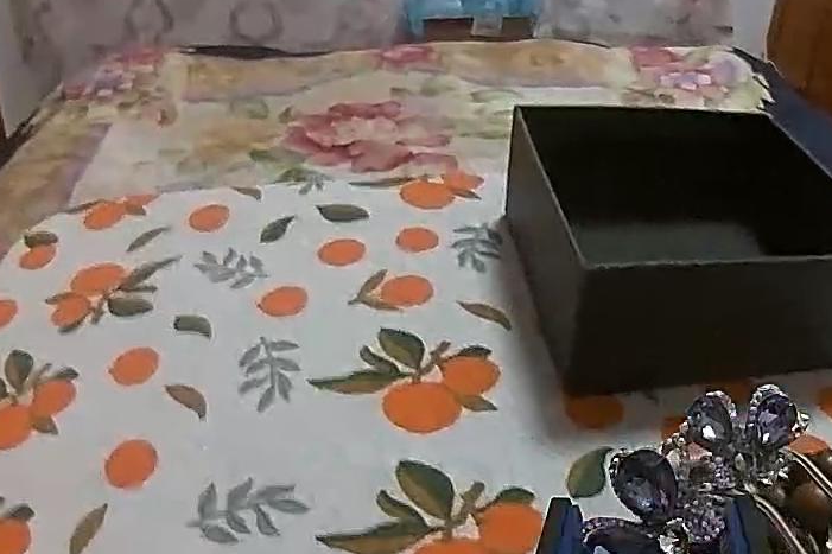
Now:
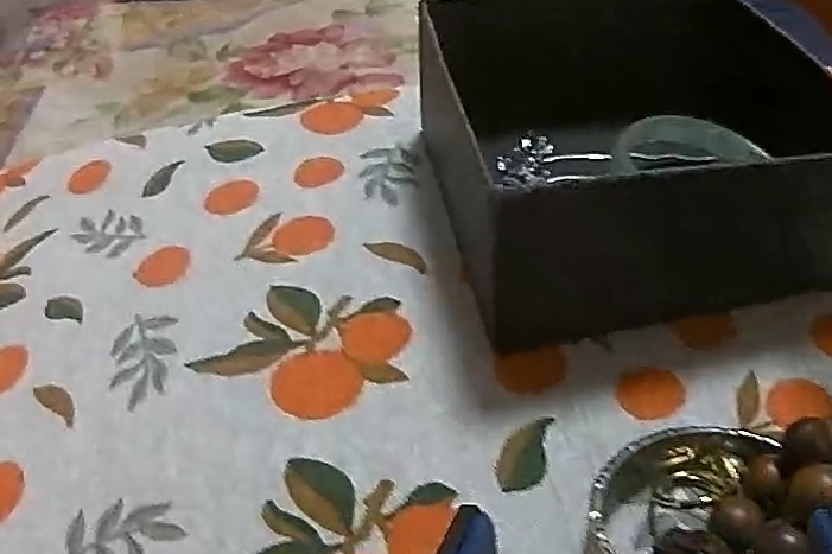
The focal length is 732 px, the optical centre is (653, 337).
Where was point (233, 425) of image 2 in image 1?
[350, 431]
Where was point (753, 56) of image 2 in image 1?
[783, 172]
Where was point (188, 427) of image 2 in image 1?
[311, 429]
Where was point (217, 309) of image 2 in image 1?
[335, 341]
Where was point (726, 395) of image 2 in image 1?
hidden
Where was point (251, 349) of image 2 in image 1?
[366, 375]
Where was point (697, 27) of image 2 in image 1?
[740, 146]
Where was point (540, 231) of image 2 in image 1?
[616, 301]
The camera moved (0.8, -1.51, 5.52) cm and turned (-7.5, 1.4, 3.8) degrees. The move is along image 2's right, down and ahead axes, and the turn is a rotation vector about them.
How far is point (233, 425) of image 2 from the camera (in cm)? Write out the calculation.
Match in image 1: (350, 431)
Lens distortion: too large to triangulate
Estimated depth ≈ 17.0 cm
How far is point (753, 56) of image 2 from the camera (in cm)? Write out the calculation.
Match in image 1: (783, 172)
Lens distortion: too large to triangulate
Estimated depth ≈ 27.2 cm
